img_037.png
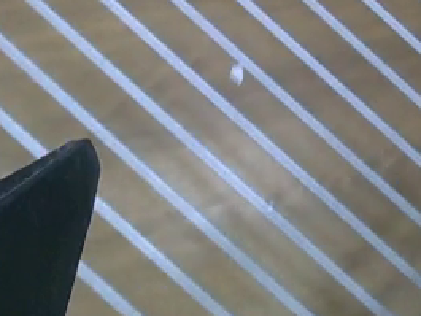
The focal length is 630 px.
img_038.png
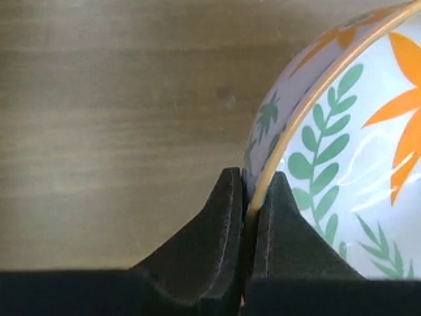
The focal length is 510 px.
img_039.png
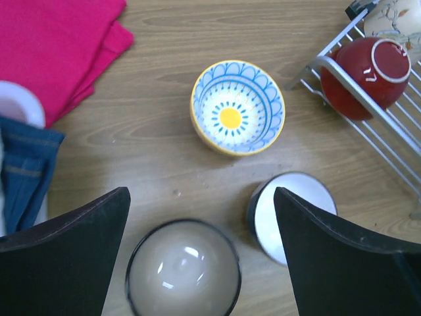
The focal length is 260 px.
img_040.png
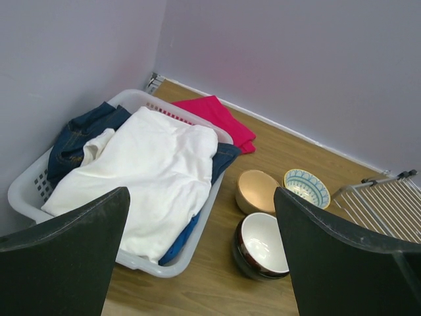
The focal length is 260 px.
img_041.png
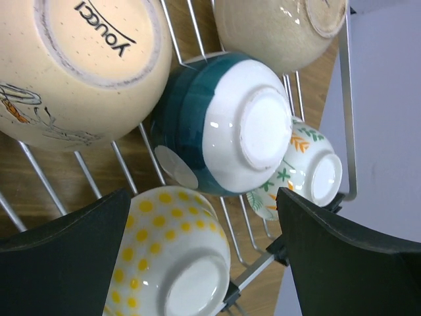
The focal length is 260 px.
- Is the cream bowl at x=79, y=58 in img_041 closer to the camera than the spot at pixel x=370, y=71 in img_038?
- Yes
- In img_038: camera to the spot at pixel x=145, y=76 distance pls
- 24.0 cm
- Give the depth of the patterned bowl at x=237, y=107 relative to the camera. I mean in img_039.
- 36.4 cm
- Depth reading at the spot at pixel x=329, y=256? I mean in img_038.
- 8.4 cm
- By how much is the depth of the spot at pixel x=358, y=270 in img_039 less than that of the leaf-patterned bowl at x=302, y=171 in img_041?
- 18.1 cm
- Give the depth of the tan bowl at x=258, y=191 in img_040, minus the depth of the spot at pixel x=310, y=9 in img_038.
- 37.3 cm
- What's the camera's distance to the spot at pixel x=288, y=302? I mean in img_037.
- 33.3 cm
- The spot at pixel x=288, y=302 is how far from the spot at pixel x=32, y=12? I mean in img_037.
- 20.3 cm
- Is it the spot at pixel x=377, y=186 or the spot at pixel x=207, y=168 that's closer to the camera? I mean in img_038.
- The spot at pixel x=377, y=186
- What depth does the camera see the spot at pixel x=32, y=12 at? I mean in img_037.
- 33.8 cm
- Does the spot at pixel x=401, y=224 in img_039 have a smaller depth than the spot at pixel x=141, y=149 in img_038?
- No
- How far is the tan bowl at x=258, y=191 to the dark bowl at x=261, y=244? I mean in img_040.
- 13.6 cm
